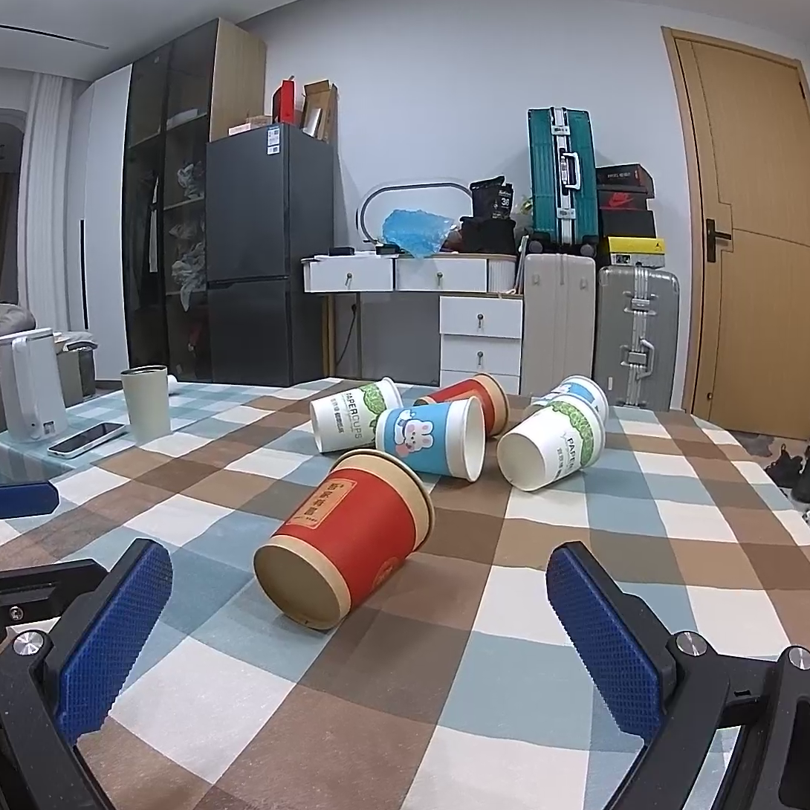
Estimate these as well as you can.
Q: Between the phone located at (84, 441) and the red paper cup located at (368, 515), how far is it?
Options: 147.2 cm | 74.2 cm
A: 74.2 cm
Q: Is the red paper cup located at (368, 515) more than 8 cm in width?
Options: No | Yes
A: No
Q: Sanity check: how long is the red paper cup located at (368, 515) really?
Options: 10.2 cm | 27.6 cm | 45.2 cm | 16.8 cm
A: 10.2 cm
